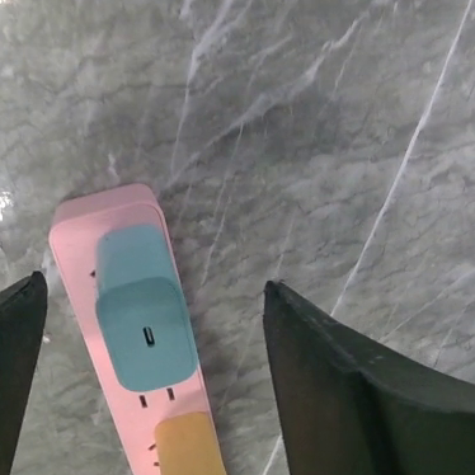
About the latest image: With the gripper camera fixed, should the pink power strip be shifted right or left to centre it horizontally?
Right
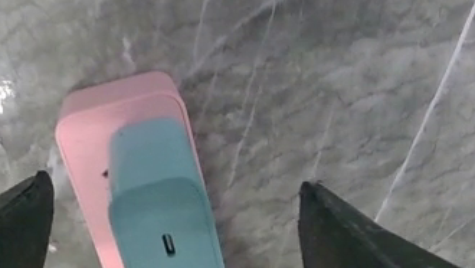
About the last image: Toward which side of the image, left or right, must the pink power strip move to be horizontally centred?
Right
